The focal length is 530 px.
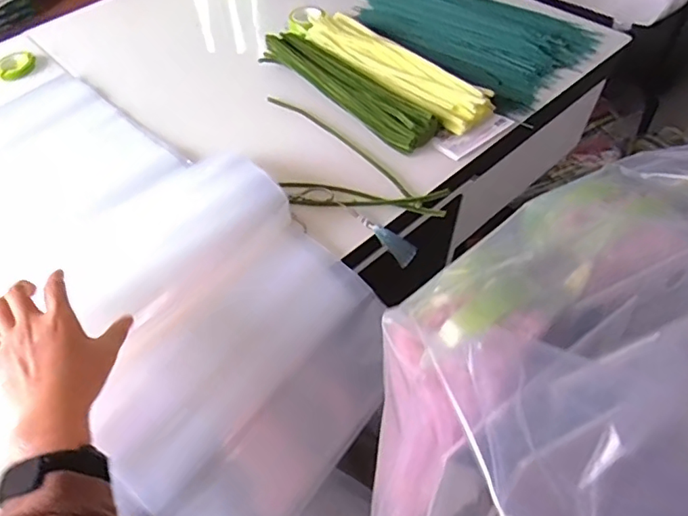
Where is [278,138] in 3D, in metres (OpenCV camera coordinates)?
(-0.100, -0.181, 0.799)

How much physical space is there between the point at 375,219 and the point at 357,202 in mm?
31

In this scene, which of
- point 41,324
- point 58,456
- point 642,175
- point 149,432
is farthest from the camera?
point 149,432

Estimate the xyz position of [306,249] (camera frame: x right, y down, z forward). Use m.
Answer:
(-0.042, -0.010, 0.589)

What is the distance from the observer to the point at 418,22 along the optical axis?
2.916 ft

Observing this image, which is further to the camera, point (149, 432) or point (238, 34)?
point (238, 34)

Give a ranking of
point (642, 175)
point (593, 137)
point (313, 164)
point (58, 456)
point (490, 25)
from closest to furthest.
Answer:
point (642, 175) → point (58, 456) → point (313, 164) → point (490, 25) → point (593, 137)

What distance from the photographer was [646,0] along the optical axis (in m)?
1.35

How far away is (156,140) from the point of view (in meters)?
0.71

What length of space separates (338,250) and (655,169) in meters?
0.36

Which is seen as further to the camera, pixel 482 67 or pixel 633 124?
pixel 633 124

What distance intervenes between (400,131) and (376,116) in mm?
44

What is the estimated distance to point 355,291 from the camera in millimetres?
586

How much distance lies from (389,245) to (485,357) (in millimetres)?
418

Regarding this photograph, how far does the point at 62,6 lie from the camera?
229.9 centimetres

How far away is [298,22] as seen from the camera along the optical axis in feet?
2.78

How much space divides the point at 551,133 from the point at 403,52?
1.07 m

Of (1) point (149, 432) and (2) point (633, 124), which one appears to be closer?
(1) point (149, 432)

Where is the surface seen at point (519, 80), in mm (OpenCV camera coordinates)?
(255, -260, 799)

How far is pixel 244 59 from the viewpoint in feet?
3.73

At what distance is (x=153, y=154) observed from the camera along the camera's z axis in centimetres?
69.5

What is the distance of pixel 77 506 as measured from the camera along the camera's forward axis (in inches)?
12.20

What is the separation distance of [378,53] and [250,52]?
0.45m
